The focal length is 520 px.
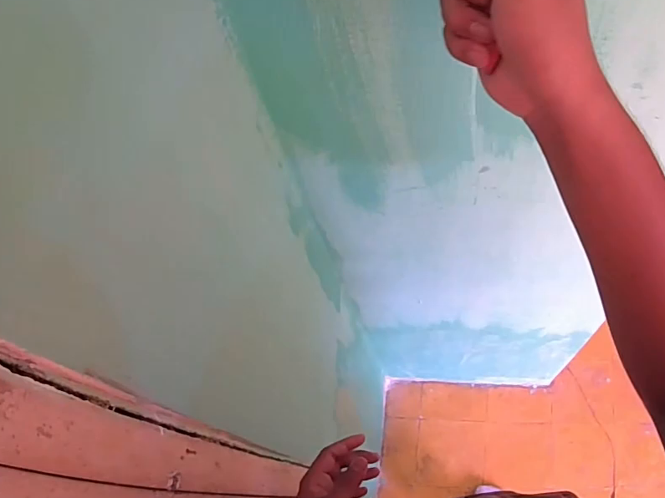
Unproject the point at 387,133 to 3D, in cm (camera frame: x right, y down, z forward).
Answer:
(5.7, -12.2, 53.3)

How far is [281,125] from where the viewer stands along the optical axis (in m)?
0.541

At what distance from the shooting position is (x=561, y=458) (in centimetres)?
132.7

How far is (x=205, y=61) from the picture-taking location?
387mm

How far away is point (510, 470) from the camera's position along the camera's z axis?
1.343 metres

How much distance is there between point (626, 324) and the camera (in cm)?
28.2

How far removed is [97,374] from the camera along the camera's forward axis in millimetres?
270

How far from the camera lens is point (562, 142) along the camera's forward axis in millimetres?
242

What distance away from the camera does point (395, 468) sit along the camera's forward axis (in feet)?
4.576

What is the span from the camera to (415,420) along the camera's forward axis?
4.783ft

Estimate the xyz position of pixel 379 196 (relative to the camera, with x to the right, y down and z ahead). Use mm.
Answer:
(59, -67, 646)
